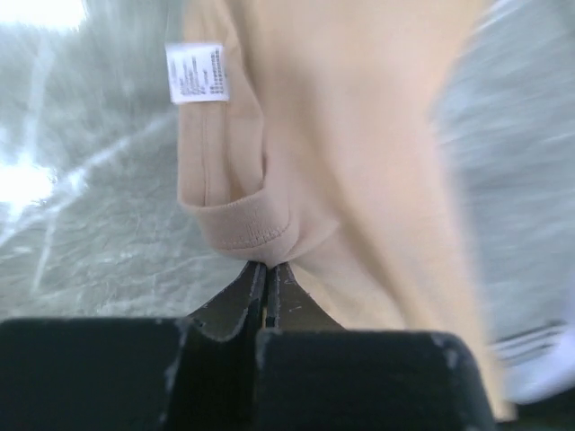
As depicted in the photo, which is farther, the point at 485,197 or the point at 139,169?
the point at 485,197

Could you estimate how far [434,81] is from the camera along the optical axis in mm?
297

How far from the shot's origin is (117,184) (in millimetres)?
227

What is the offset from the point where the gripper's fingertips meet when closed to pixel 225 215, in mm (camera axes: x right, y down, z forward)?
(-21, -18, 6)

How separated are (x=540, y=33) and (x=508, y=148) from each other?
0.111 meters

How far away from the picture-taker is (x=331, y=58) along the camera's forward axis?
0.777ft

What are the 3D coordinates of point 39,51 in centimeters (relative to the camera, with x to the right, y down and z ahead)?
(-13.1, -8.8, 18.5)

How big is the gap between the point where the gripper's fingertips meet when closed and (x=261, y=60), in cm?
13.1

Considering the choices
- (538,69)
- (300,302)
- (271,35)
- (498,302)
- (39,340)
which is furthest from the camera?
(498,302)

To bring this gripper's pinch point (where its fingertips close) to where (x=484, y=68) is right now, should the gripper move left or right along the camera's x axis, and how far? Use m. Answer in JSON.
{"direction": "right", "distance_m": 0.189}

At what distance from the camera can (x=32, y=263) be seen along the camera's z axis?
22.4 cm

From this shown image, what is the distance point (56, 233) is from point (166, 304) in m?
0.096

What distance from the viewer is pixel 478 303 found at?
48.3 cm

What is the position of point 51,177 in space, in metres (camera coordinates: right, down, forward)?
(-0.141, -0.024, 0.209)

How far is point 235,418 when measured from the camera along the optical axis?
0.068 m

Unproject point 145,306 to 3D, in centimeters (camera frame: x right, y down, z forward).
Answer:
(-10.9, 6.8, 27.0)

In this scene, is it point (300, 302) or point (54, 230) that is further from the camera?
point (54, 230)

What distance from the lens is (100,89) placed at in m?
0.202

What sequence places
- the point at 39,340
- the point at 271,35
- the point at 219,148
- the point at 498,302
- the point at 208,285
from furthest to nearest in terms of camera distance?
the point at 498,302 → the point at 208,285 → the point at 271,35 → the point at 219,148 → the point at 39,340

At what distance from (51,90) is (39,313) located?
14.9 cm

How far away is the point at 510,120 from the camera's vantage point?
1.191 ft

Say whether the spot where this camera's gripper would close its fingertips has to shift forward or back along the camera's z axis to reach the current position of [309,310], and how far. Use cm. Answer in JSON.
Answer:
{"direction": "back", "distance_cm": 6.3}

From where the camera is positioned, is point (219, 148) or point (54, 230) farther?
point (54, 230)

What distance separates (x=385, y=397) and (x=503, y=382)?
77.2 cm

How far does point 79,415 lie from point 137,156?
0.219 m

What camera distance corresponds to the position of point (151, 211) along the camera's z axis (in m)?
0.243
